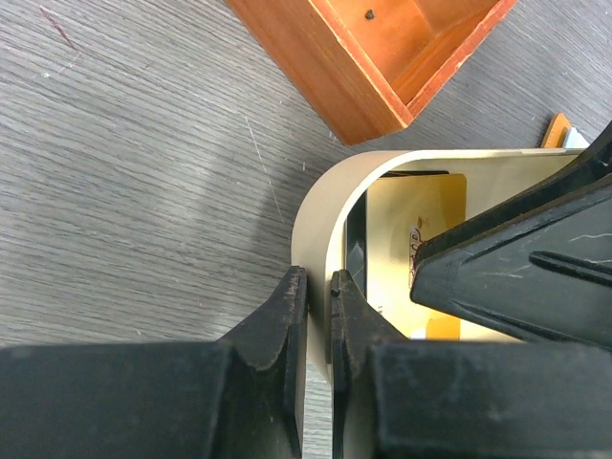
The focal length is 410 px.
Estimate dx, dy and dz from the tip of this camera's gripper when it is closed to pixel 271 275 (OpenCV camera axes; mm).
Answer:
(-20, 3, 44)

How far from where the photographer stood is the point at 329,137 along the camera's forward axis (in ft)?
0.67

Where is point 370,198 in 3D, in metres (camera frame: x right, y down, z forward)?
(0.027, -0.013, 0.172)

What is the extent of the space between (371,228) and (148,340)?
106 mm

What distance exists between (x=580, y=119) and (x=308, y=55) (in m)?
0.23

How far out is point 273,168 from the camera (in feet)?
0.63

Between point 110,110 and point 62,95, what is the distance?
1.7cm

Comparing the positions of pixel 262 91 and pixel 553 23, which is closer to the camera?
pixel 262 91

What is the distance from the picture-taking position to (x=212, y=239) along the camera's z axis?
18.2cm

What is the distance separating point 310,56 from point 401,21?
78 mm

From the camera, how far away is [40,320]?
0.512ft

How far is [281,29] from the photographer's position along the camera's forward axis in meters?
0.17

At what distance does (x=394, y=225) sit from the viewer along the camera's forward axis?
0.18 metres

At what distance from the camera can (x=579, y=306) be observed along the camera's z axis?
112mm

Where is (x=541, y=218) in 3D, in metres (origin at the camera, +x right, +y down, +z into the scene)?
(0.066, -0.003, 0.113)

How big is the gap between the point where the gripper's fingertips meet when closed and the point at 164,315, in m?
0.07

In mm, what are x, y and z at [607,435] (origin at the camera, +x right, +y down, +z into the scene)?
(22, 15, 29)

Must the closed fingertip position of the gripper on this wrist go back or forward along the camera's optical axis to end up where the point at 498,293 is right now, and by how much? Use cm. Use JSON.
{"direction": "back", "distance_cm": 3.0}

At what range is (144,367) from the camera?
0.03 meters

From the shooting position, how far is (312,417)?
7.96 inches

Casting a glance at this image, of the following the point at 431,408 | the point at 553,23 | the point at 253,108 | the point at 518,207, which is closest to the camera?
the point at 431,408

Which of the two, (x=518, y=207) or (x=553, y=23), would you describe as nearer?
(x=518, y=207)

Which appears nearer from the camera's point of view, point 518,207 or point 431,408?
point 431,408

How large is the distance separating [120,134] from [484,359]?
0.17m

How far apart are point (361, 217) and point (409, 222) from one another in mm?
27

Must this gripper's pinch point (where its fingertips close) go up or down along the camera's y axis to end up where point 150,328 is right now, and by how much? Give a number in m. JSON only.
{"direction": "down", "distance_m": 0.022}

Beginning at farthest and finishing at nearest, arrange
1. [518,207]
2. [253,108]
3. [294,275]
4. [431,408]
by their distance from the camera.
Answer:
[253,108] > [518,207] > [294,275] > [431,408]
